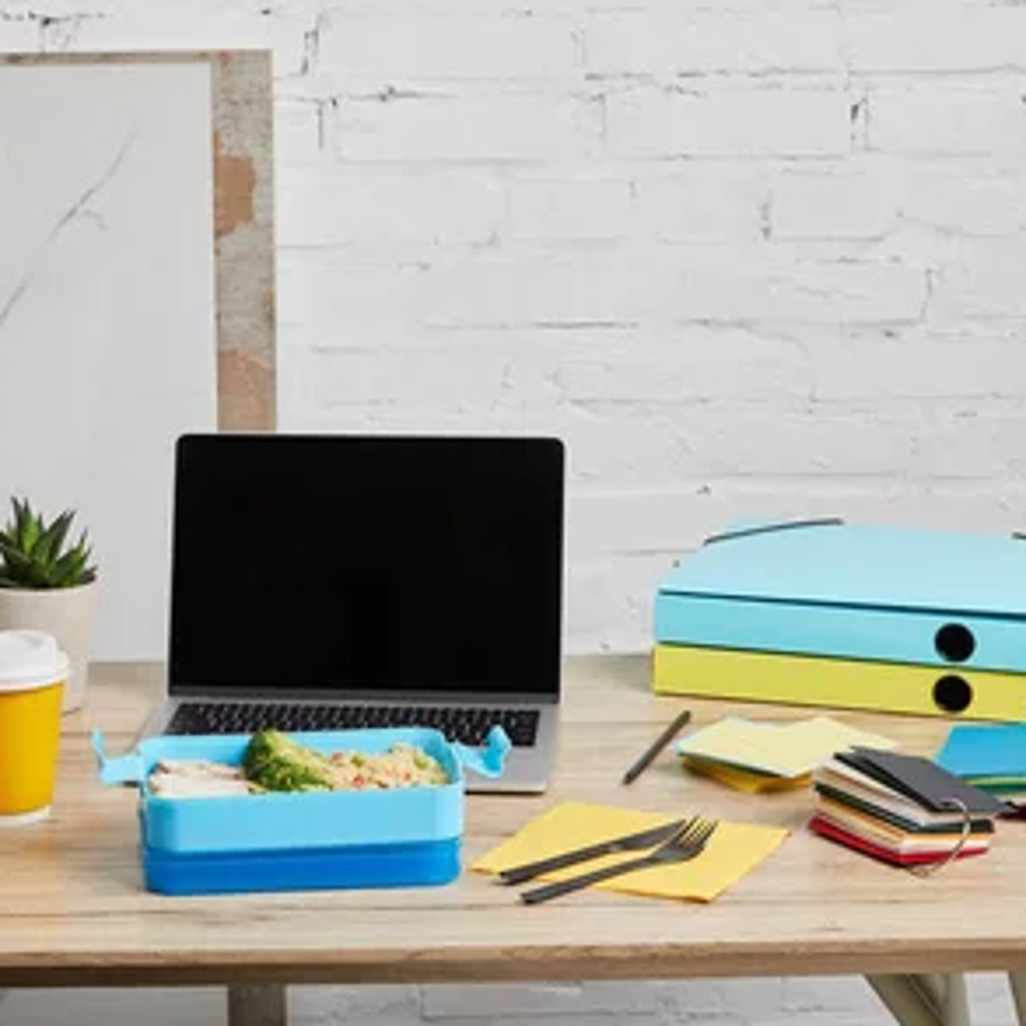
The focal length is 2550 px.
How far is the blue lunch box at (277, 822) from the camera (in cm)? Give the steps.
Edge pixels: (96, 770), (505, 763)
Real span across the view ≈ 29.1 cm
Span in pixels = √((505 − 96)² + (770 − 763)²) = 409 px
Depth = focal length × real span / span in pixels = 2550 × 29.1 / 409 = 181.4 cm
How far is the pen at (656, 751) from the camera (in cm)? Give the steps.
Edge pixels: (691, 710), (624, 786)
Real span across the view ≈ 8.5 cm
Span in pixels = √((691 − 624)² + (786 − 710)²) = 101 px
Depth = focal length × real span / span in pixels = 2550 × 8.5 / 101 = 214.6 cm
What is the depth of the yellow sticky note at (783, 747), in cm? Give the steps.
Edge pixels: (674, 750), (891, 745)
Real span across the view ≈ 17.7 cm
Span in pixels = √((891 − 674)² + (750 − 745)²) = 217 px
Depth = focal length × real span / span in pixels = 2550 × 17.7 / 217 = 208.0 cm
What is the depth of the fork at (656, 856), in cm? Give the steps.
Edge pixels: (528, 905), (716, 822)
Real span across the view ≈ 15.0 cm
Span in pixels = √((716 − 528)² + (905 − 822)²) = 206 px
Depth = focal length × real span / span in pixels = 2550 × 15.0 / 206 = 185.7 cm
